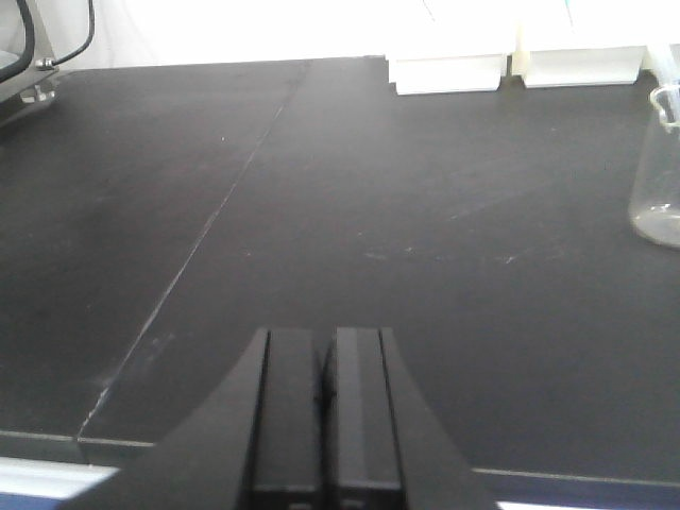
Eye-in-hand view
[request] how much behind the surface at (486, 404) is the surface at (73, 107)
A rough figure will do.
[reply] 53 cm
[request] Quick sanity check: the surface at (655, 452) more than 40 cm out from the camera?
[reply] No
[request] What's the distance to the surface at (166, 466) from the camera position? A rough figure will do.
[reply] 7 cm
